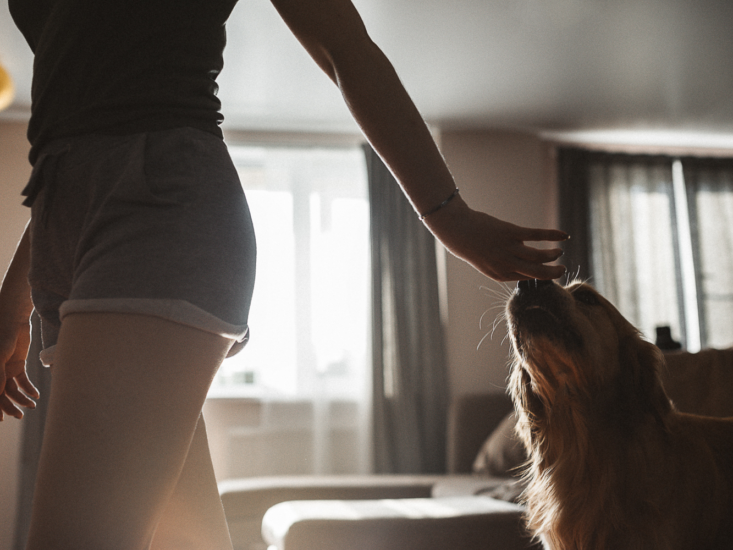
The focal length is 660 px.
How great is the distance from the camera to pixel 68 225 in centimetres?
60

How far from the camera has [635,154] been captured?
16.5ft

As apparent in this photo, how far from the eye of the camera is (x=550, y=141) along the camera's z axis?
4.99m

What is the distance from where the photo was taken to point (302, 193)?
447cm

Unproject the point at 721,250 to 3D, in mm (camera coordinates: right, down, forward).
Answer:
(2697, -186, 5071)

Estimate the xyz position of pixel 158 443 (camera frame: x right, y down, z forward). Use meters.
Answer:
(-0.16, 0.13, 0.49)

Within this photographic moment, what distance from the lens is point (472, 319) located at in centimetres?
456

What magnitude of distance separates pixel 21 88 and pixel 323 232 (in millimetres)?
2024

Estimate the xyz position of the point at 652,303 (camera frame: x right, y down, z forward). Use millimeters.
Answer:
(2095, 207, 4864)

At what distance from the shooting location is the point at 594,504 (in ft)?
4.04

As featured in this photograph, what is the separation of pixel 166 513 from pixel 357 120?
19.3 inches

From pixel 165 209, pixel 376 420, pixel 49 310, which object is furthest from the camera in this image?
pixel 376 420

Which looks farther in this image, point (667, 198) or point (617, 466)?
point (667, 198)

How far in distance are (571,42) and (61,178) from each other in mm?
3407

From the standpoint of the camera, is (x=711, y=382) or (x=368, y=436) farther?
(x=368, y=436)

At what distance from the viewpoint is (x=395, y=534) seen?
1.98m

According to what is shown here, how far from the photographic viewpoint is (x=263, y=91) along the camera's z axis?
13.2 ft

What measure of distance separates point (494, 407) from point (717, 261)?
238cm

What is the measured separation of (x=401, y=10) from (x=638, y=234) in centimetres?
276

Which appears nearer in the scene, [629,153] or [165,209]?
[165,209]

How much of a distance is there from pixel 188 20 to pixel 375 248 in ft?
12.4

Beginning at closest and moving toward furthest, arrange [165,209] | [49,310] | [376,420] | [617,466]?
[165,209], [49,310], [617,466], [376,420]

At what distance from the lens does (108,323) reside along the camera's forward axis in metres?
0.49
